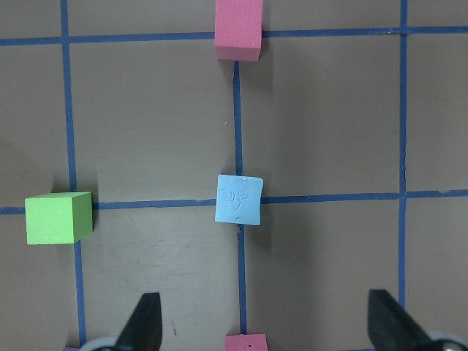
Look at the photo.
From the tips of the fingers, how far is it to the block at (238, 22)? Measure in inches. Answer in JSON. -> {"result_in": 15.1}
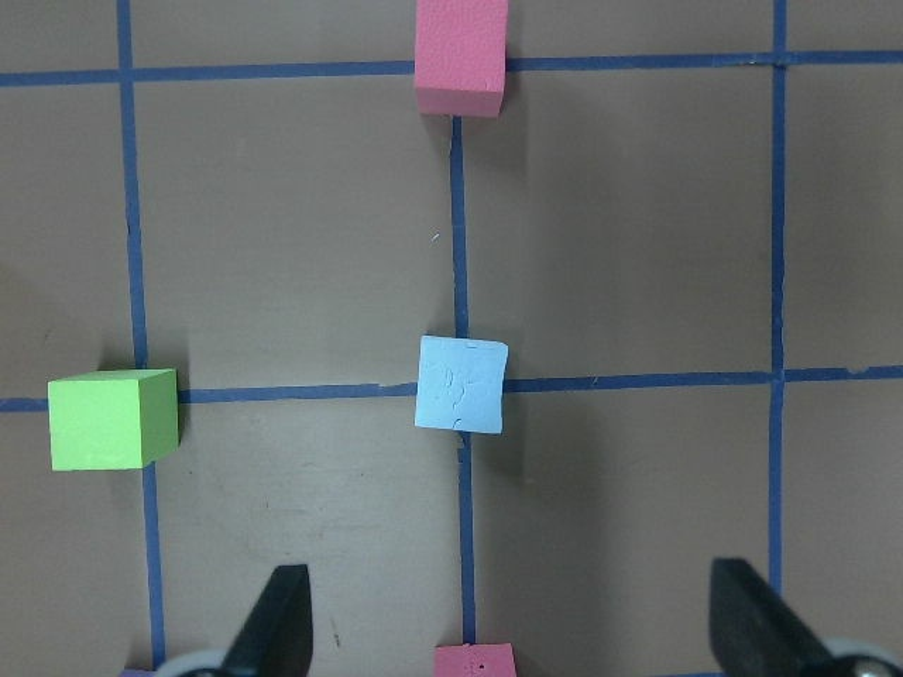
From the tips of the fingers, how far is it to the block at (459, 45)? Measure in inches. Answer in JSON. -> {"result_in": 15.1}
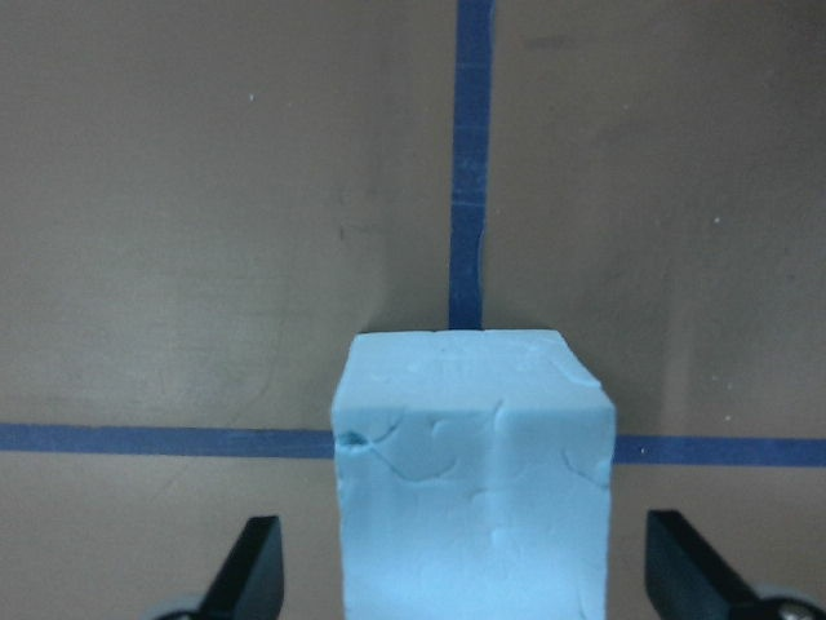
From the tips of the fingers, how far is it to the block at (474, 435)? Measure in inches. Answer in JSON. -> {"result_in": 1.8}
